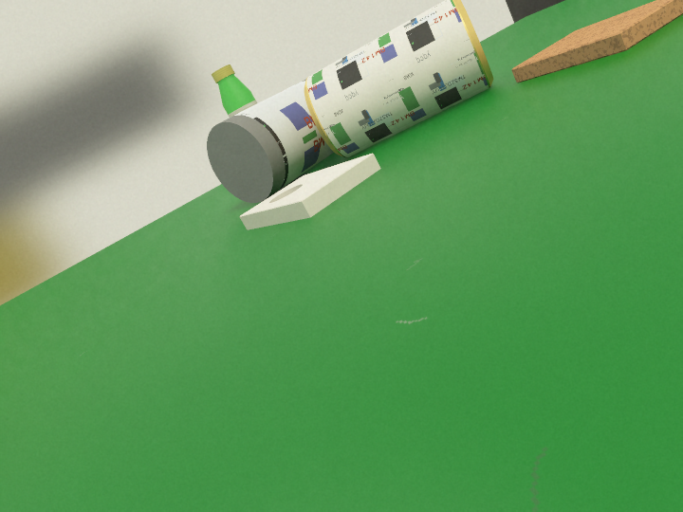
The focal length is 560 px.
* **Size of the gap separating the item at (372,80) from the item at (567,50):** 0.022 metres
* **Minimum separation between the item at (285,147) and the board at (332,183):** 0.049 metres
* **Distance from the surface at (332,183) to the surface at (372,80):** 0.115 metres
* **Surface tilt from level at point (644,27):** 90°
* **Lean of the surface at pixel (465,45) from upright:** 3°
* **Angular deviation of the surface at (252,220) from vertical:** 0°
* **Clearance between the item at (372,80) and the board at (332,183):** 0.038 metres
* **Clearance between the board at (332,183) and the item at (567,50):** 0.111 metres
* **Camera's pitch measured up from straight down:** 75°
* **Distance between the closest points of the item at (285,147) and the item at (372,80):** 0.013 metres
